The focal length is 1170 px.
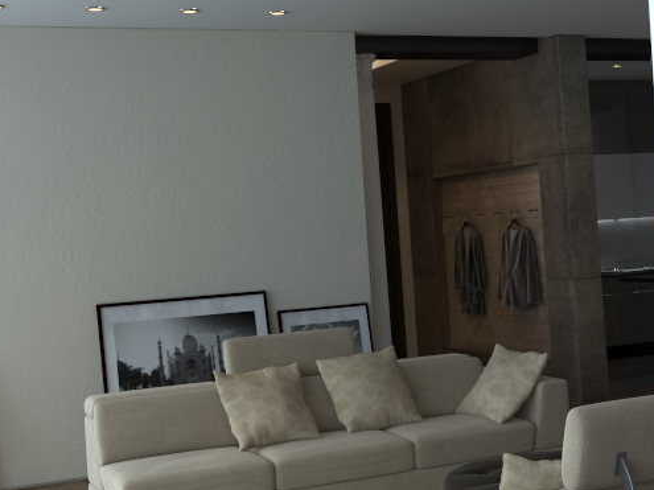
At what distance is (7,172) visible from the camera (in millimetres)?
7709

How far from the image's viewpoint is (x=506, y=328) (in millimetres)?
10552

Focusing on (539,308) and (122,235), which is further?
(539,308)

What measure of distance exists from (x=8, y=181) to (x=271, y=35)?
211 centimetres

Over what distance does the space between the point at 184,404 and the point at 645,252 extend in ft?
26.7

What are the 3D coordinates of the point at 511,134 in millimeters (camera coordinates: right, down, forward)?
(1602, -961, 10047)

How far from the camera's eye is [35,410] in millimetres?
7758

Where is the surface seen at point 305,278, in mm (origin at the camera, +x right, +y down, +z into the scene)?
(-149, 236, 8472)

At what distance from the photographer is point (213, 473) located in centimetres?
591

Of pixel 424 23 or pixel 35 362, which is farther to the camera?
pixel 424 23

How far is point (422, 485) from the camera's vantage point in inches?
250

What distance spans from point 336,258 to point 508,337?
263cm

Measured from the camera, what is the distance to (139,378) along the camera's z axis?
791 cm

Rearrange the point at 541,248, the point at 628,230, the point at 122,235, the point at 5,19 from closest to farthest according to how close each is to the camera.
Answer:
the point at 5,19
the point at 122,235
the point at 541,248
the point at 628,230

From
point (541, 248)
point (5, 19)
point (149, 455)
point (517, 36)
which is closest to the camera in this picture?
point (149, 455)

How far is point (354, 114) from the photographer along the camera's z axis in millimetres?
8631

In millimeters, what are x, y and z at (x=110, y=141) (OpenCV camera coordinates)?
(-1455, -697, 7955)

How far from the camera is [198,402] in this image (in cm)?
652

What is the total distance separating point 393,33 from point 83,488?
3.95 meters

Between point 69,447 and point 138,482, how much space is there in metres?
2.21

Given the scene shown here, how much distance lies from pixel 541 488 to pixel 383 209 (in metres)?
8.47

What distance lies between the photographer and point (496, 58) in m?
9.77

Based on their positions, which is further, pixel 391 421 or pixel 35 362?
pixel 35 362
